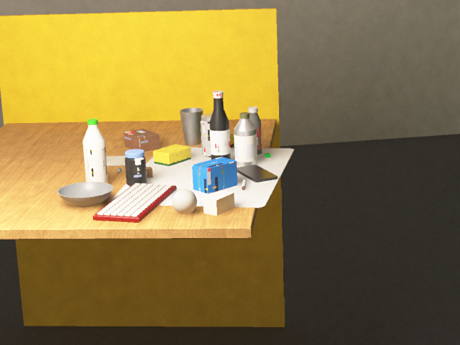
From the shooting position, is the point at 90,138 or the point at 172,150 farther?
the point at 172,150

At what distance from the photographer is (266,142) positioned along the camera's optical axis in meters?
3.48

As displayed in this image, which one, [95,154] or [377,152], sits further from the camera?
[377,152]

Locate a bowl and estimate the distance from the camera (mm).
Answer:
(85, 193), 2938 mm

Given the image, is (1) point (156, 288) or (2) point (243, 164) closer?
(2) point (243, 164)

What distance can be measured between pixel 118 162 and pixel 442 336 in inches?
57.09

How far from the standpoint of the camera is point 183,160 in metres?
3.28

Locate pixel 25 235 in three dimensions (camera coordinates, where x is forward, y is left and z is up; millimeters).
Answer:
(2705, 530, -163)

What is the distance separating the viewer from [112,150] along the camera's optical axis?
11.333ft

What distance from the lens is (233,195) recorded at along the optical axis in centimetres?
279.1

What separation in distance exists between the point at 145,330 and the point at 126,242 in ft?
1.17

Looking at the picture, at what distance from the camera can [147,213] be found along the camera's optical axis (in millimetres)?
2763

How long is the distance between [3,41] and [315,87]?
10.327 feet

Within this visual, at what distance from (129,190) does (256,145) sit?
54.9 cm

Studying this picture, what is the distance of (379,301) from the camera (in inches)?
166.89

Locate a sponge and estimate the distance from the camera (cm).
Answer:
(172, 154), 323.2 cm

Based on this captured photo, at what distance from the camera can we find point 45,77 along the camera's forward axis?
385.3 cm

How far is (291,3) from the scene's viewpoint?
6497 millimetres

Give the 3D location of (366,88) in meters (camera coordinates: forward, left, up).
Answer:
(6.706, -0.879, 0.538)
